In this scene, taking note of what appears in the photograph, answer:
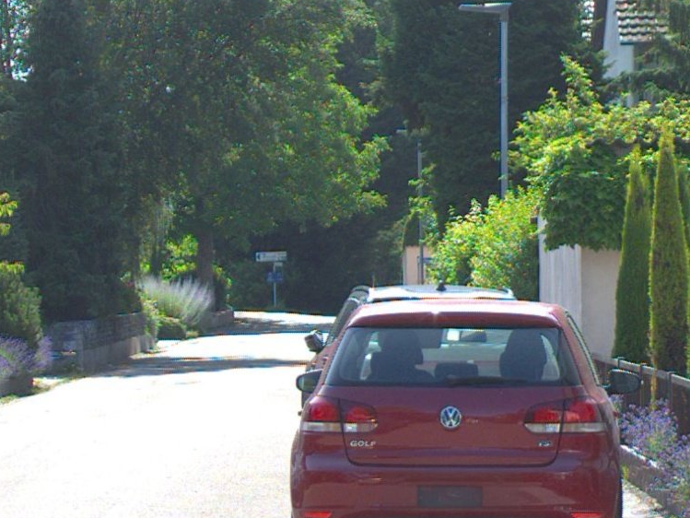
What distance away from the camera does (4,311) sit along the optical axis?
46383 millimetres

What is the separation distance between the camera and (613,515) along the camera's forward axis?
630 inches

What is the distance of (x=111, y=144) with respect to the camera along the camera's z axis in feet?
203

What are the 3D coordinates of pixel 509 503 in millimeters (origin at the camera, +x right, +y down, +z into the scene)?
(827, 1215, 15789)

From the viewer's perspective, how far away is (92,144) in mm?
62349

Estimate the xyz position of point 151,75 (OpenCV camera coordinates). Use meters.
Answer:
(-3.98, -3.75, 64.98)

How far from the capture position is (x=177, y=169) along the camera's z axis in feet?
222

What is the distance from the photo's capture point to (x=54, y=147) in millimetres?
61938

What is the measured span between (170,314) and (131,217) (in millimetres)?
14019

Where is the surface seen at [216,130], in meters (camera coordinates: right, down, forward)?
(-2.73, -2.72, 67.39)

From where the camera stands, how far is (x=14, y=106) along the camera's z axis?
203 feet

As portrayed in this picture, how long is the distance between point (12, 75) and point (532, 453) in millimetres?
51223

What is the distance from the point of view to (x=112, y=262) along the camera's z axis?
62.3 m

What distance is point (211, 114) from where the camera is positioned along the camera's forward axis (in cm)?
6762

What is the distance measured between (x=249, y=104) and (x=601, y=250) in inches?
1532
